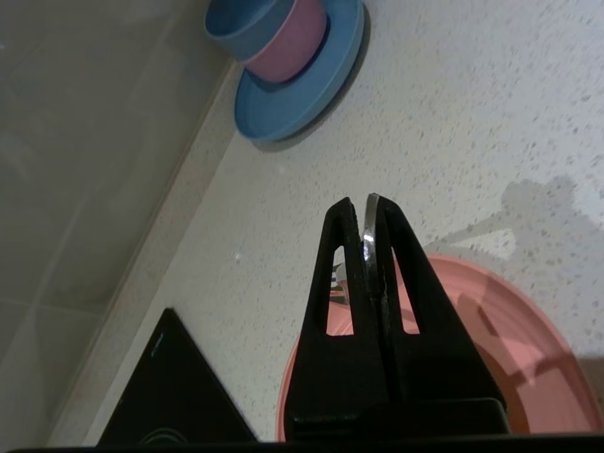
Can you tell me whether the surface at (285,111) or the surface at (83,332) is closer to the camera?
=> the surface at (285,111)
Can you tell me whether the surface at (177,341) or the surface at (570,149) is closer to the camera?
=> the surface at (570,149)
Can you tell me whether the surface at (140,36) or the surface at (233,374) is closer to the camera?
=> the surface at (233,374)
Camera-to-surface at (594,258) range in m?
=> 0.197 meters
